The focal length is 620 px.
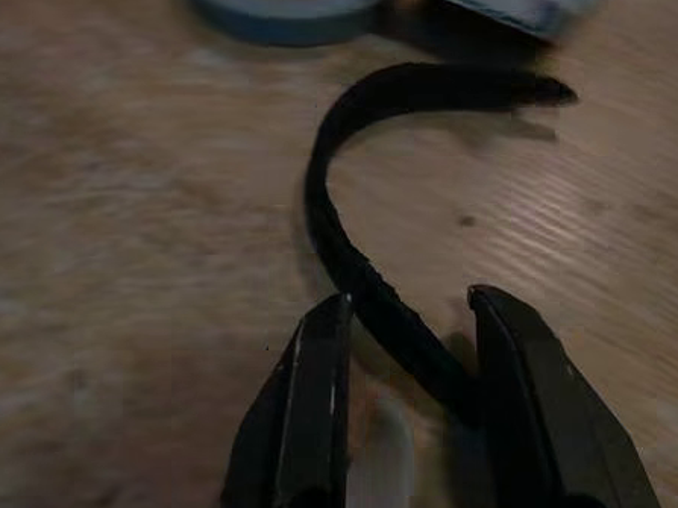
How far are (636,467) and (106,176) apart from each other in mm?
112

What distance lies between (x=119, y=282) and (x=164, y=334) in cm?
1.5

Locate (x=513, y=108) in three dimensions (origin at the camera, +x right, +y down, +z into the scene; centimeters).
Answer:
(4.3, -3.6, 15.0)

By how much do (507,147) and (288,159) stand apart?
0.169 ft

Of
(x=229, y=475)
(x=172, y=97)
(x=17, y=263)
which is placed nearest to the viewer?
(x=229, y=475)

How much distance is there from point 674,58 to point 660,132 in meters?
0.03

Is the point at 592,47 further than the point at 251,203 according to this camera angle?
Yes

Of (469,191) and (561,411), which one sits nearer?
(561,411)

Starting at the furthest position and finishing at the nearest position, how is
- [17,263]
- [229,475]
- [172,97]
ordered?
[172,97] > [17,263] > [229,475]

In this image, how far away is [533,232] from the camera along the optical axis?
0.424 ft

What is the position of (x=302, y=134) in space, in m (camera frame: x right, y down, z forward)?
(-0.009, -0.028, 0.144)

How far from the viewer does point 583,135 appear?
0.14 metres

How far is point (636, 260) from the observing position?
0.12 m

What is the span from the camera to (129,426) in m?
0.10

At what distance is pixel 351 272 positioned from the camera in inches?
4.45

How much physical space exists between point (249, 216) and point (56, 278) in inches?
1.52

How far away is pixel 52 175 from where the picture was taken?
0.437 feet

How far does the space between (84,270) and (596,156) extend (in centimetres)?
11.5

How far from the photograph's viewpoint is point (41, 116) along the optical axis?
143mm

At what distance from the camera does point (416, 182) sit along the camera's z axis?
0.14m

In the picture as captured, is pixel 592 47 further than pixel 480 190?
Yes

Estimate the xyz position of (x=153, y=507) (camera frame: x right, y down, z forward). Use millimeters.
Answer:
(-28, 39, 97)

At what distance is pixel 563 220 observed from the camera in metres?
0.13
